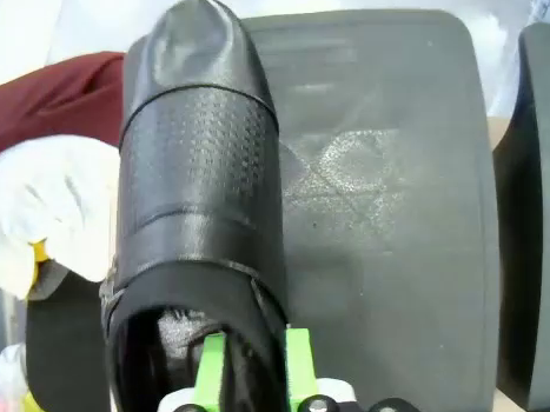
From where the picture was taken, pixel (317, 190) is about 9.0 inches away.
The scene depth at the shoe at pixel (198, 186) is 6.3 inches.
From the camera's viewpoint, the farther of pixel (309, 37) and pixel (277, 192) is pixel (309, 37).
From the camera's viewpoint, the closer of pixel (14, 61) and pixel (457, 224) is pixel (457, 224).
